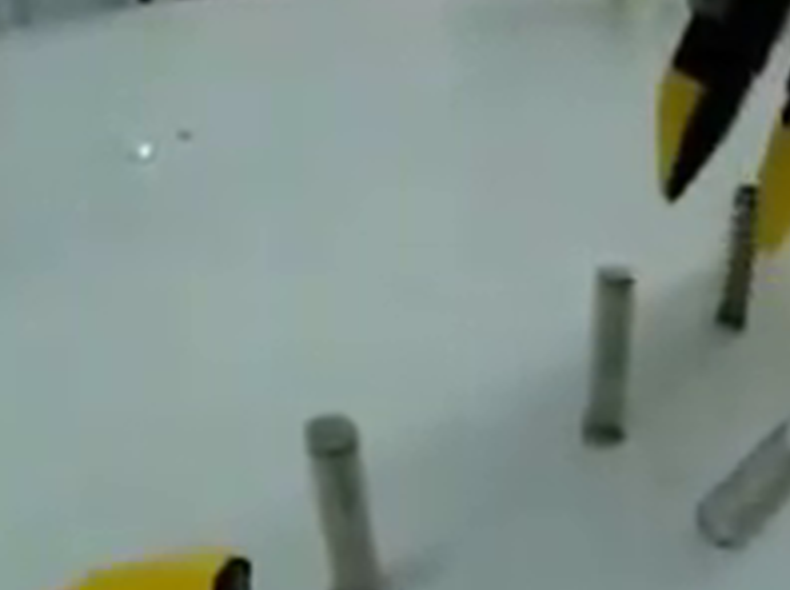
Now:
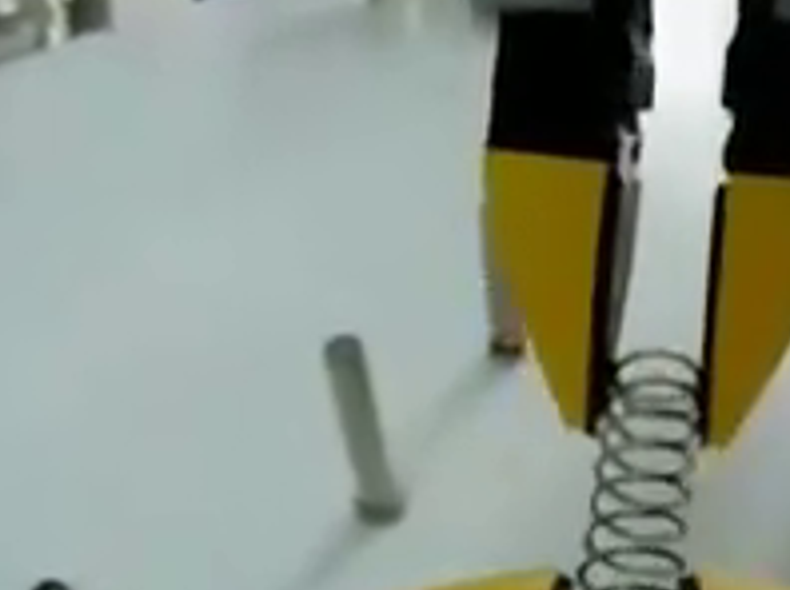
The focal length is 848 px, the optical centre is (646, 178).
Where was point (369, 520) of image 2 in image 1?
[593, 439]
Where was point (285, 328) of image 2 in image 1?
[521, 269]
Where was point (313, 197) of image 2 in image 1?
[549, 162]
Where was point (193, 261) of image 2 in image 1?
[432, 197]
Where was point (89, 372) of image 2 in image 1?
[326, 275]
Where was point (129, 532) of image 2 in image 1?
[358, 415]
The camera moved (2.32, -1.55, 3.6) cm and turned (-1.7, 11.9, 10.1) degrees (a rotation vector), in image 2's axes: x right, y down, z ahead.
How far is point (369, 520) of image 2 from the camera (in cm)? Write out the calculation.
Match in image 1: (593, 439)
Lens distortion: too large to triangulate
Estimated depth: about 22.4 cm
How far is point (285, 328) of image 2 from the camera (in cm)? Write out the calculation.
Match in image 1: (521, 269)
Lens distortion: too large to triangulate
Estimated depth: about 32.1 cm
